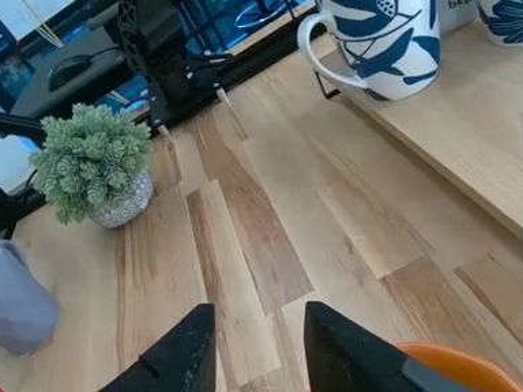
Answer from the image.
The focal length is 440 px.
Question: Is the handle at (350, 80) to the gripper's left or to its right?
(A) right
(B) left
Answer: (A) right

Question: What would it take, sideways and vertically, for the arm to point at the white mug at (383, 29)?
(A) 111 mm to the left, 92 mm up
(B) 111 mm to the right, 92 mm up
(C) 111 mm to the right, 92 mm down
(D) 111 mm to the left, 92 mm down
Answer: (B) 111 mm to the right, 92 mm up

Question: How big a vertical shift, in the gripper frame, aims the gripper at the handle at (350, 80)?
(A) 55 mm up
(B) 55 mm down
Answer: (A) 55 mm up

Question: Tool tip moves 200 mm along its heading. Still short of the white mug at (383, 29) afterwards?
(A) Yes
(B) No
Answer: (A) Yes

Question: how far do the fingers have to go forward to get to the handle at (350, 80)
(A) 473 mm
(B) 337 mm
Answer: (B) 337 mm

